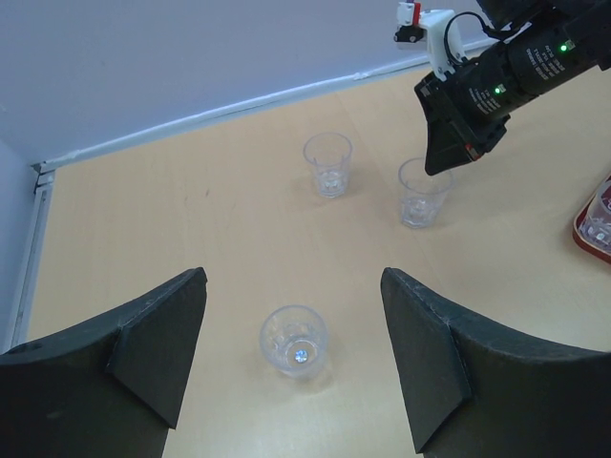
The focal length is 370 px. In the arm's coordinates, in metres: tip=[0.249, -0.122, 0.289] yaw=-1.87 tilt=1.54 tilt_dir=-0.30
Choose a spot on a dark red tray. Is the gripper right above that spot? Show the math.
Dark red tray: at (579, 240)
Spot straight below the gripper: (333, 420)
Offset right in the picture ≈ 0.300 m
Offset up in the picture ≈ 0.180 m
Picture right, in the arm's axes = (cos(yaw), sin(yaw)) = (cos(-1.87), sin(-1.87)) = (-0.295, -0.956)
Picture up, in the arm's axes = (-sin(yaw), cos(yaw)) = (0.956, -0.295)
Move = offset right × picture right + offset up × picture up = 0.300 × (-0.295, -0.956) + 0.180 × (0.956, -0.295) = (0.084, -0.340) m
Target = tip + move = (0.249, -0.122) + (0.084, -0.340) = (0.333, -0.462) m
Length of the move = √(0.084² + (-0.340)²) = 0.350 m
Lined up (within 0.02 m)? 0.350 ≥ 0.02, so no
